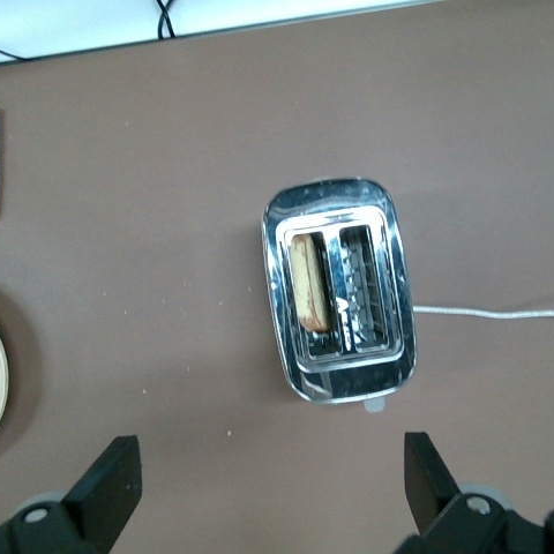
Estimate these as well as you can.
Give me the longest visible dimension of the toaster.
Approx. 24.7 centimetres.
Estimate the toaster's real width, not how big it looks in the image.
Approx. 15.6 centimetres.
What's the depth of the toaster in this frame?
Approx. 49.0 centimetres.
